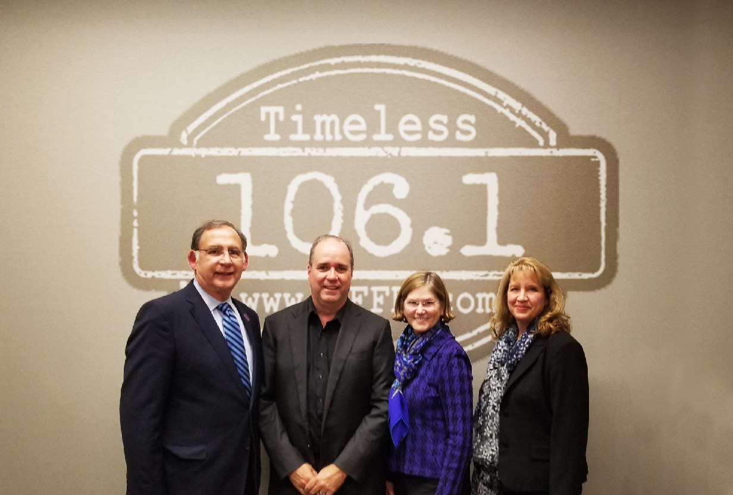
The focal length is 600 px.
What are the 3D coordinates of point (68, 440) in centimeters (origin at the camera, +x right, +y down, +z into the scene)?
(-162, 105, 327)

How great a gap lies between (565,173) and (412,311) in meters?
1.24

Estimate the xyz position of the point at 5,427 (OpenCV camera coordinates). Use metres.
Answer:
(-1.97, 0.98, 3.28)

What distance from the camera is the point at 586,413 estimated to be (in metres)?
2.38

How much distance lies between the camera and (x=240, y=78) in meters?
3.30

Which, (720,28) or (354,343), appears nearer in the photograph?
(354,343)

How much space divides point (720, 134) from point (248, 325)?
267 centimetres

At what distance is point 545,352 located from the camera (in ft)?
8.14

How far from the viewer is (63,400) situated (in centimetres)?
328

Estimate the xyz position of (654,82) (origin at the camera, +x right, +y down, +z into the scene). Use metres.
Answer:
(1.56, -0.89, 3.26)

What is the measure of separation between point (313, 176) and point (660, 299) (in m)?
1.98

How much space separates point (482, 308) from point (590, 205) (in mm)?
805

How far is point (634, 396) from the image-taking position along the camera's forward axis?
3213mm

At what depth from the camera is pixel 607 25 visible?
3.27 metres

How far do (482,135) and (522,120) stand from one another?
229mm

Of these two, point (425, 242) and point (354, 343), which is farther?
point (425, 242)

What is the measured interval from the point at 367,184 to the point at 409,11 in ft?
3.19

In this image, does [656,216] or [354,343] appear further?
[656,216]

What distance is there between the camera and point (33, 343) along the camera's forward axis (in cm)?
329

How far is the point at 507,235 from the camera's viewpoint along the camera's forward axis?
3.24 m

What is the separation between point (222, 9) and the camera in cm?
331
